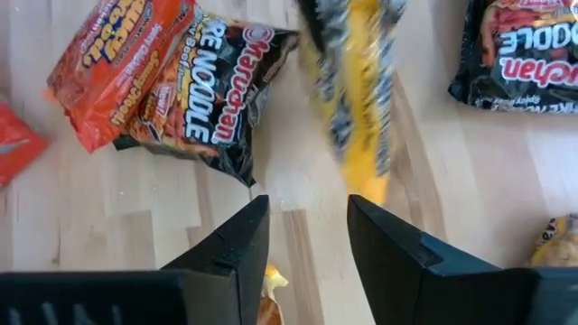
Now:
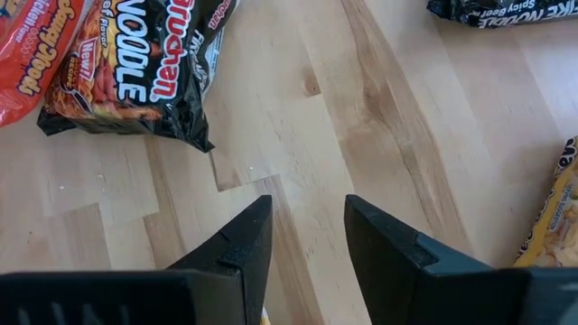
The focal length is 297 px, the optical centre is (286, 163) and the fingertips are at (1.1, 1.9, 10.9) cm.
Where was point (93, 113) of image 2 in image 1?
[161, 142]
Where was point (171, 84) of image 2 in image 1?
[229, 130]
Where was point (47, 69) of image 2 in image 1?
[133, 105]
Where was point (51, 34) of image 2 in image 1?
[141, 80]
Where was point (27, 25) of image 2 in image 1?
[126, 74]
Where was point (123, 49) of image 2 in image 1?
[193, 95]
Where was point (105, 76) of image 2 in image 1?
[176, 116]
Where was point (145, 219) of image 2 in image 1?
[188, 231]
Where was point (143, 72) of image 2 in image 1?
[208, 118]
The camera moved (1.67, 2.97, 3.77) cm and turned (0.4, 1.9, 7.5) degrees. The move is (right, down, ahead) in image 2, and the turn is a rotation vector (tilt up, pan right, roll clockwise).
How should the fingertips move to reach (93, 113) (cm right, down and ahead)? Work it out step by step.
Match in image 1: (161, 142)
Lens distortion: small
With the camera's turn undone = (161, 142) rotated by (-0.4, -1.9, -7.5) degrees = (148, 161)
Shift in x = 148 - 93 = 55 px
Pixels from centre = 148 - 286 = -138 px
Depth = (focal length * move right - pixels from centre * move ahead) / shift = (297 * 1.67 - (-138) * 3.77) / 55 = (495.99 - (-520.26)) / 55 = 1016.25 / 55 = 18.5 cm
Right of the camera ~ -12.2 cm
Down from the camera ~ -3.1 cm
Offset = (right, down, depth) - fingertips = (-12.2, -3.1, 18.5) - (1.1, 1.9, 10.9) = (-13.3, -5.0, 7.6) cm
Between the fingers? no
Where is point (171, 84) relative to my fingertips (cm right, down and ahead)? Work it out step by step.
Match in image 1: (229, 130)
Lens distortion: small
With the camera's turn undone = (229, 130) rotated by (-0.4, -1.9, -7.5) degrees = (215, 140)
Shift in y = 140 - 84 = 56 px
Pixels from centre = 140 - 163 = -23 px
Depth = (focal length * move down - pixels from centre * move ahead) / shift = (297 * 2.97 - (-23) * 3.77) / 56 = (882.09 - (-86.71)) / 56 = 968.8 / 56 = 17.3 cm
Right of the camera = (x - centre x) * depth / focal length = (171 - 286) * 17.3 / 297 = -6.7 cm
Down from the camera = (y - centre y) * depth / focal length = (84 - 163) * 17.3 / 297 = -4.6 cm
Offset = (right, down, depth) - fingertips = (-6.7, -4.6, 17.3) - (1.1, 1.9, 10.9) = (-7.8, -6.5, 6.4) cm
Between the fingers? no
